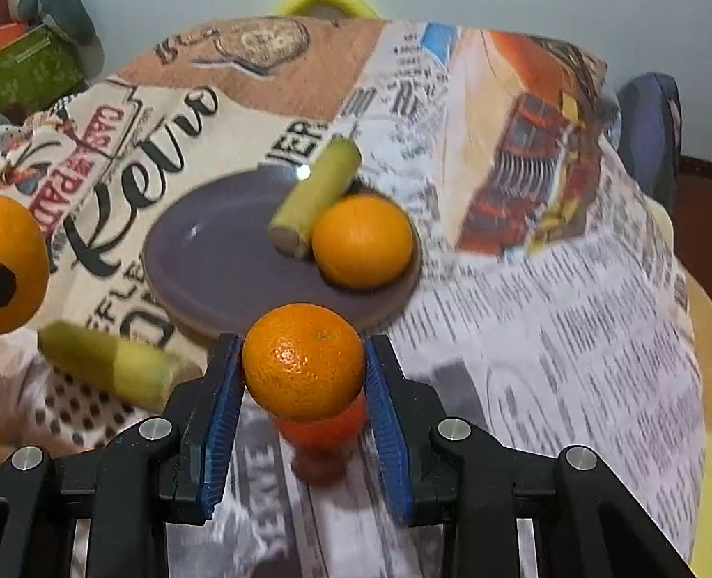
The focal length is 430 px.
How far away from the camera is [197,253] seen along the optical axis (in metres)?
0.297

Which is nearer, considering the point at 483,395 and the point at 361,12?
the point at 483,395

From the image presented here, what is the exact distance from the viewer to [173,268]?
10.81 inches

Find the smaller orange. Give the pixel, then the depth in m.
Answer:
(304, 361), 0.107 m

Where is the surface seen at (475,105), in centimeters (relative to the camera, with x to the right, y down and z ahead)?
(12.8, -18.5, 40.6)

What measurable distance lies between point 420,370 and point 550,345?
0.085 metres

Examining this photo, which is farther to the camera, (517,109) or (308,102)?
(308,102)

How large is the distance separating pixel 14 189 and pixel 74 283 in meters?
0.167

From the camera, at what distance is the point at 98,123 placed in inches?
16.50

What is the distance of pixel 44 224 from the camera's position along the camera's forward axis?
0.331 meters

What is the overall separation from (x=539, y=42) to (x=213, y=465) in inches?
24.24

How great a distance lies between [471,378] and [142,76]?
53.4 centimetres

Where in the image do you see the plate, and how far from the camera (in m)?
(215, 264), 0.295 m

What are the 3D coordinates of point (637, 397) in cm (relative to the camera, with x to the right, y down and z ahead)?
(18.0, 7.3, 22.5)

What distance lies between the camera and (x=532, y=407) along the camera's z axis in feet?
0.750

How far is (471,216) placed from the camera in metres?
0.329

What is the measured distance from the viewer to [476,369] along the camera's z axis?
0.807 ft

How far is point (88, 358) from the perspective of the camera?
215 mm

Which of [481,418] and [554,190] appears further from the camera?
[554,190]
